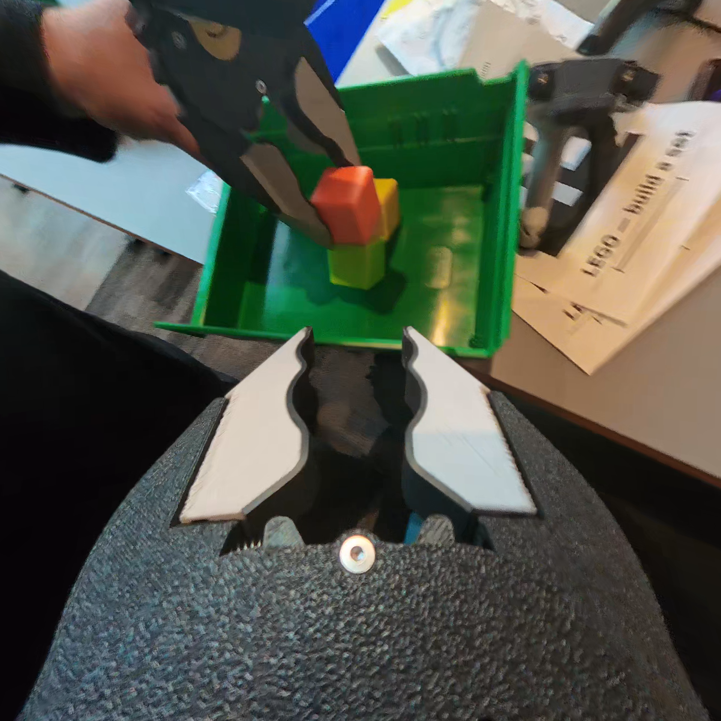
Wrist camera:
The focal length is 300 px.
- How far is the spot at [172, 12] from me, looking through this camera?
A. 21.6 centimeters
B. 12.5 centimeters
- B. 12.5 centimeters
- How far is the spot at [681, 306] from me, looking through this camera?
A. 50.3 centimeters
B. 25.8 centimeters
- B. 25.8 centimeters
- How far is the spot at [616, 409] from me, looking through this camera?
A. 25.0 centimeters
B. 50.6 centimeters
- A. 25.0 centimeters
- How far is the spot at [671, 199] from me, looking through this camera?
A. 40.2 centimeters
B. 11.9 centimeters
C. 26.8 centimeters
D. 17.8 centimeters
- C. 26.8 centimeters
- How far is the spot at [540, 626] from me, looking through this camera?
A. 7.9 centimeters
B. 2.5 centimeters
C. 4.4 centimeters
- C. 4.4 centimeters
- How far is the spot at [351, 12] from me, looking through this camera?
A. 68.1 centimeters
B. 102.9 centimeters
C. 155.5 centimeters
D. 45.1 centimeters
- D. 45.1 centimeters
